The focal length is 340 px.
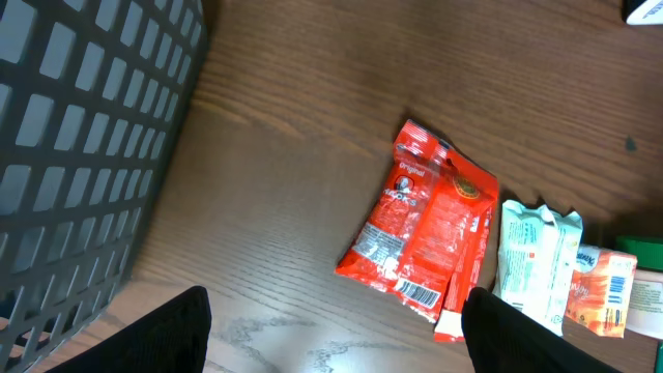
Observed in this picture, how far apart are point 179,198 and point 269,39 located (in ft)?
0.625

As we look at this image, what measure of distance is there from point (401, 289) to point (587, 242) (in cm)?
20.3

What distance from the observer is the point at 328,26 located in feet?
1.146

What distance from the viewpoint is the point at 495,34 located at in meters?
0.346

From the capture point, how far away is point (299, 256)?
34.9 cm

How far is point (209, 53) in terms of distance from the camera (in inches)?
13.81

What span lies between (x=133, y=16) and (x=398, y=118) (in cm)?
24.0

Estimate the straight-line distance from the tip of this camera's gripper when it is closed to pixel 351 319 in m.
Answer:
0.274

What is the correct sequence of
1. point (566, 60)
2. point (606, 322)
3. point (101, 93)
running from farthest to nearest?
point (566, 60)
point (606, 322)
point (101, 93)

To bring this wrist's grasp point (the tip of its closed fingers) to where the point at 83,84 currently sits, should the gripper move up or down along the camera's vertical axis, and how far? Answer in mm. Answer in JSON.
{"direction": "up", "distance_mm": 90}

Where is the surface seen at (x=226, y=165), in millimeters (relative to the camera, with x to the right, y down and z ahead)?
(-112, -23, 350)

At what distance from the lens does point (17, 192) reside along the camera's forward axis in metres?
0.166

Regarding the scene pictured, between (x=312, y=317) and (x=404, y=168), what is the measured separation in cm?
18.0

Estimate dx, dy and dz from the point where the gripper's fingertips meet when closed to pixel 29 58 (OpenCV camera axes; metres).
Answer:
(-0.135, -0.091, 0.054)

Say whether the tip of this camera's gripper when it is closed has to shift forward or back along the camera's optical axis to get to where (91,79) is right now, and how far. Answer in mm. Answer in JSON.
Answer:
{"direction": "forward", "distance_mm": 93}

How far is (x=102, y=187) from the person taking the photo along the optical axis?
0.233 m

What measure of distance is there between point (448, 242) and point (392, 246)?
0.052 metres

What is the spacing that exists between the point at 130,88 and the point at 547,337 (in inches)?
10.24

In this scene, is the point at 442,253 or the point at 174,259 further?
the point at 174,259

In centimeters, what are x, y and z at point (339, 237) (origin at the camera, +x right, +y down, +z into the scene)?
(0.5, 5.2, 34.8)

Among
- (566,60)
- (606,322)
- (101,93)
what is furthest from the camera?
(566,60)

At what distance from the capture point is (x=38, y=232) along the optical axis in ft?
0.618

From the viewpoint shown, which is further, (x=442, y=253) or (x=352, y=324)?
(x=352, y=324)

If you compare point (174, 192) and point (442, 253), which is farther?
point (174, 192)

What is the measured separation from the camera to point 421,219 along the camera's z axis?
31.2cm

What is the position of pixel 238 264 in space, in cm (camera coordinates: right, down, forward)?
(-9.9, 8.1, 35.0)

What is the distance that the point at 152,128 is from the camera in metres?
0.278
